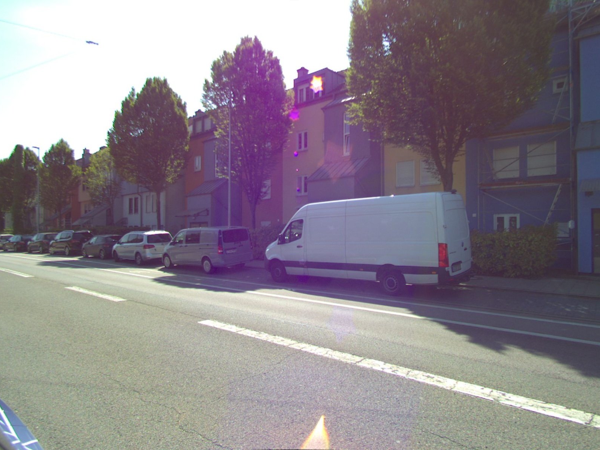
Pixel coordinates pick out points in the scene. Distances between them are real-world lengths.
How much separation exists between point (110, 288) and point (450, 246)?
8.72m

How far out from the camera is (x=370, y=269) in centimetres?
1039

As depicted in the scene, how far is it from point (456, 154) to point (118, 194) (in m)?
28.7

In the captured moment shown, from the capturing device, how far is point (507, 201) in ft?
51.0

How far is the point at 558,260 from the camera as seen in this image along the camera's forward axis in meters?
11.8

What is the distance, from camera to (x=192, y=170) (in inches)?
1211

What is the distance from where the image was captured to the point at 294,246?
12.2 metres

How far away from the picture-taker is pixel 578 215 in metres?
13.2

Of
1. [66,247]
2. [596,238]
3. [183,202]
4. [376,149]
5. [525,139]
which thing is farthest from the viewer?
[183,202]

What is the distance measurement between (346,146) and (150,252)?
449 inches

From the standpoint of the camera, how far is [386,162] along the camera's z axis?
19.1 metres

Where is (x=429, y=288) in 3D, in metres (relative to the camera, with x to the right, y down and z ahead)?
(3.69, 1.75, 10.70)

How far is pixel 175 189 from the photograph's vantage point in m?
32.3

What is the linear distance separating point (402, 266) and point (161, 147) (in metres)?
20.9

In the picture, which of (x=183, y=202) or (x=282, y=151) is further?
(x=183, y=202)

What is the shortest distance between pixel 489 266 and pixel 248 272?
29.7 ft

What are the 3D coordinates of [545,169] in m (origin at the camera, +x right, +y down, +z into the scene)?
(9.60, -2.11, 14.74)

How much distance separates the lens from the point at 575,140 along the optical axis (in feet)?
46.2

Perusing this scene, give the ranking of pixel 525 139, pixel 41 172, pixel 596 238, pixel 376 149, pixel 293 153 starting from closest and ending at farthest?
pixel 596 238 → pixel 525 139 → pixel 376 149 → pixel 293 153 → pixel 41 172

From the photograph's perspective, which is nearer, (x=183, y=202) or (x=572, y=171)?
(x=572, y=171)

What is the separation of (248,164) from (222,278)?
897 cm

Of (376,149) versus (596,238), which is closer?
(596,238)

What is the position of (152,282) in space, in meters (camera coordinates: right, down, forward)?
(-4.76, 1.80, 12.05)
